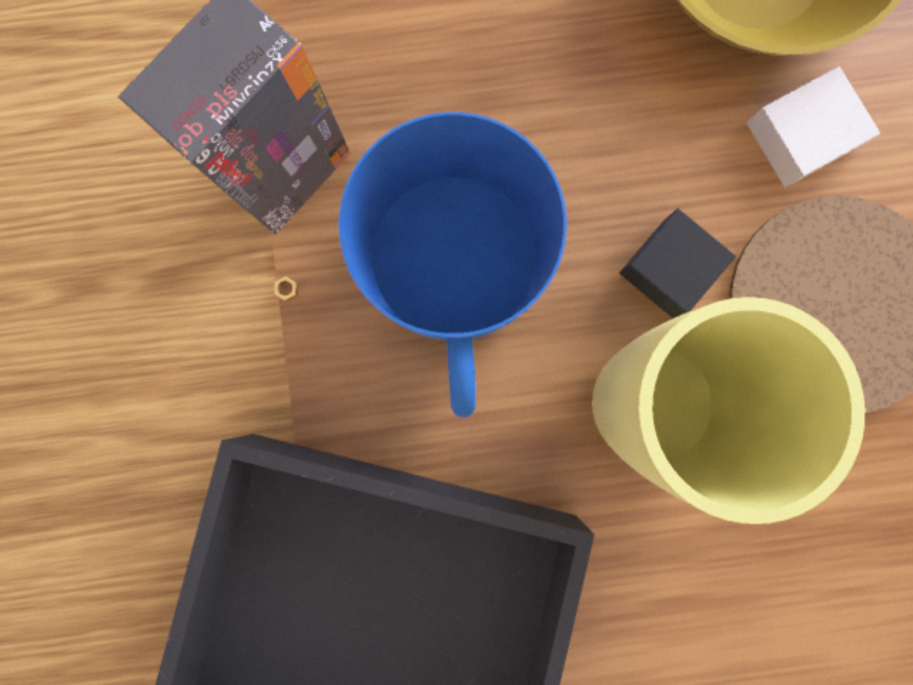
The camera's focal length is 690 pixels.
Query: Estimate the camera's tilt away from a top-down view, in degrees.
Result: 4
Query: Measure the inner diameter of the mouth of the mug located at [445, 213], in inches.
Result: 3.2
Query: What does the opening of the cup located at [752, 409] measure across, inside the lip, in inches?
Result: 2.4
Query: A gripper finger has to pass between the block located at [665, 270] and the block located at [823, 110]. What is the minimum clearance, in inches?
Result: 1.9
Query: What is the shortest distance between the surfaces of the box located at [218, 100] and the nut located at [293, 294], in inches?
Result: 0.8
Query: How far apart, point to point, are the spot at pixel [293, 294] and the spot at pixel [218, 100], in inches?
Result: 4.3
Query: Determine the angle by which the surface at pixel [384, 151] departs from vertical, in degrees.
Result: 2
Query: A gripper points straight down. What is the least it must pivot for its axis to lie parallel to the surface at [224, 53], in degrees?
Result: 90
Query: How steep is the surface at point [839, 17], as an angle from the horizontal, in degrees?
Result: 49
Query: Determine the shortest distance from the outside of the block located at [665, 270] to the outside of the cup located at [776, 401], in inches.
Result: 0.4
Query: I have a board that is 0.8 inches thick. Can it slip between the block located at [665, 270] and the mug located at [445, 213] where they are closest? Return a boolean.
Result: True
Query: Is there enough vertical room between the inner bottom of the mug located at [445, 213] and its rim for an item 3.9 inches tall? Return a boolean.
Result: False
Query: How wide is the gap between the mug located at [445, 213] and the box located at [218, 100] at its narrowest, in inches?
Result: 1.1
